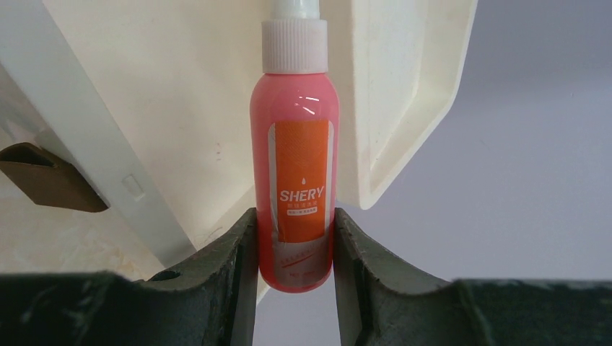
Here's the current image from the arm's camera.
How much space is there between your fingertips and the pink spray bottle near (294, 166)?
2.0 inches

